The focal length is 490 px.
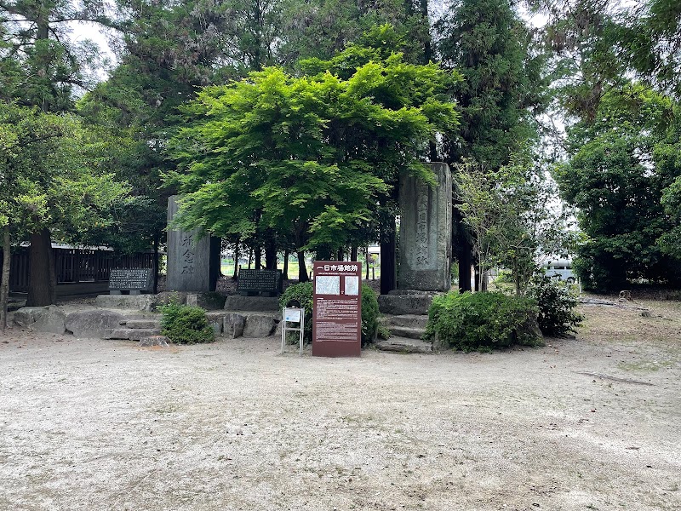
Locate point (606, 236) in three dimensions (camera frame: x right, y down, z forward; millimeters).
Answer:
(11074, -797, 20328)

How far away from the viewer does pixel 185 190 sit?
12320 millimetres

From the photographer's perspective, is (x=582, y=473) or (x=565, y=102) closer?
(x=582, y=473)

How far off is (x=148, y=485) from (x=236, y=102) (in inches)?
338

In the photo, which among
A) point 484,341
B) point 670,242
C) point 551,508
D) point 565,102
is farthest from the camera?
point 670,242

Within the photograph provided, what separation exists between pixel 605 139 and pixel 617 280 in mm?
5902

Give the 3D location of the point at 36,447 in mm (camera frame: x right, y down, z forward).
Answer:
(-2542, 1603, 4078)

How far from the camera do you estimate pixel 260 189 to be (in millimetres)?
10023

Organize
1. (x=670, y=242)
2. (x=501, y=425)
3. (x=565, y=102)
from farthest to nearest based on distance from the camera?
(x=670, y=242), (x=565, y=102), (x=501, y=425)

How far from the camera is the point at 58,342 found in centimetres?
1062

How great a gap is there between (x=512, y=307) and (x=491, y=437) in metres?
5.21

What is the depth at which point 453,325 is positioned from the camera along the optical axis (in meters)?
9.11

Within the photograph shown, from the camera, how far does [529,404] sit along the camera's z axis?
5.56 meters

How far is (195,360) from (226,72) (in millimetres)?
9596

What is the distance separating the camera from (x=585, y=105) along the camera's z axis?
258 inches

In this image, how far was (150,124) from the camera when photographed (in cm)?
1508

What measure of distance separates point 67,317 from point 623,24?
12.3m

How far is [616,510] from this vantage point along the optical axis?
10.0 ft

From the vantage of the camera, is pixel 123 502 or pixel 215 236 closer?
pixel 123 502

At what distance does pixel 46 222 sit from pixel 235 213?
4.46 metres

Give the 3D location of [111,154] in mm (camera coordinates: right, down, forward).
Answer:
(-6787, -2995, 14500)

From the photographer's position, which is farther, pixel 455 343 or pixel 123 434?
pixel 455 343

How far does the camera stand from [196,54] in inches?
583
